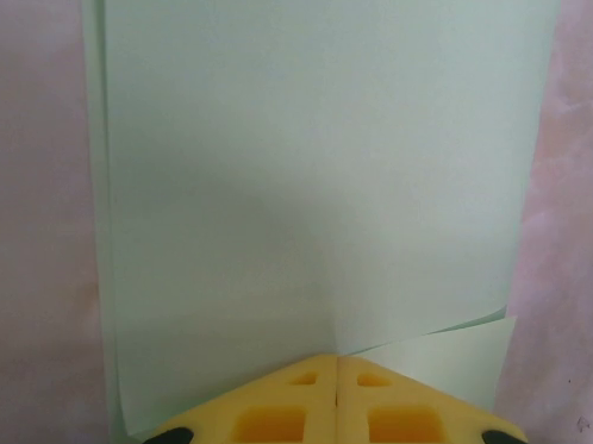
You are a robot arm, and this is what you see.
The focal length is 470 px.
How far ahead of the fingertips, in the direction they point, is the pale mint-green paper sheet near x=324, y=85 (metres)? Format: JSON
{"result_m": 0.012}
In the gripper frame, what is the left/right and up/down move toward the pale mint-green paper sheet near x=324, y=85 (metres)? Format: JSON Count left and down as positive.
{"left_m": 0.003, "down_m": -0.056}
